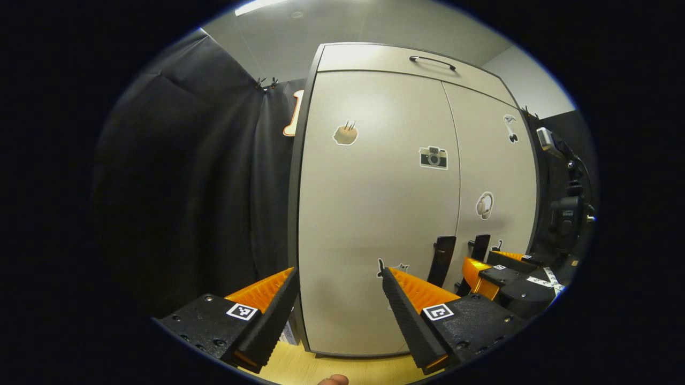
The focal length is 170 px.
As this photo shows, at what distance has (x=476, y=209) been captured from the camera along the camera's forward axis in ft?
0.741

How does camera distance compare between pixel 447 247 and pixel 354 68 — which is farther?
pixel 354 68

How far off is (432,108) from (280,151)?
656 millimetres

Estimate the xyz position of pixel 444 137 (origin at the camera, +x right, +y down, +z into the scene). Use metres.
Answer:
(0.168, -0.106, 0.232)

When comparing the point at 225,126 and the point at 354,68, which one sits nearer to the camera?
the point at 354,68

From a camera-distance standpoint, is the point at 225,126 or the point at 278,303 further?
the point at 225,126

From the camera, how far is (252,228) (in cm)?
71.0

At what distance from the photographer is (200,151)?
41.8 centimetres

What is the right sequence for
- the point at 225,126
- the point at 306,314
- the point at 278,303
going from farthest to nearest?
the point at 225,126 → the point at 306,314 → the point at 278,303

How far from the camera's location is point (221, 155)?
534mm

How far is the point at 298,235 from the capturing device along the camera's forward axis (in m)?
0.244

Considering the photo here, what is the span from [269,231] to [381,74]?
0.766m

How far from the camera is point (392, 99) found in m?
0.241

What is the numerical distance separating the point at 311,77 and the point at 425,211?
0.342 meters

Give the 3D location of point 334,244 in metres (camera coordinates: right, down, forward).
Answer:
(-0.012, 0.083, 0.241)

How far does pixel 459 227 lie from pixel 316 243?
0.757ft

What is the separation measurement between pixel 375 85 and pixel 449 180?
225 millimetres

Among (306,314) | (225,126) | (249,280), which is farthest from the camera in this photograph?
(249,280)

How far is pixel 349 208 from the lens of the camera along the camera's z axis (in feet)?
0.790

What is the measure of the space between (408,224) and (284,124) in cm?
74.5

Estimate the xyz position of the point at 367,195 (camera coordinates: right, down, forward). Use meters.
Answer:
(0.034, 0.002, 0.240)

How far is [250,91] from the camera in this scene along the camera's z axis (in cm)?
61.1

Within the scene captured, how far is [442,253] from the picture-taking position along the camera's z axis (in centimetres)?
19.6
